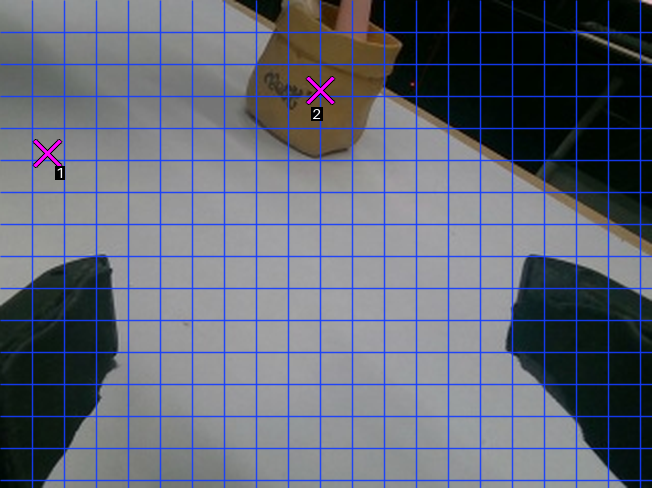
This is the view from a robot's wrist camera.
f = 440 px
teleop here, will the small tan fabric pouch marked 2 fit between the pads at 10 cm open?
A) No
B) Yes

B) Yes

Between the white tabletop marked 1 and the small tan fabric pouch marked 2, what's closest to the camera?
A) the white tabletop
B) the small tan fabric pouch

A) the white tabletop

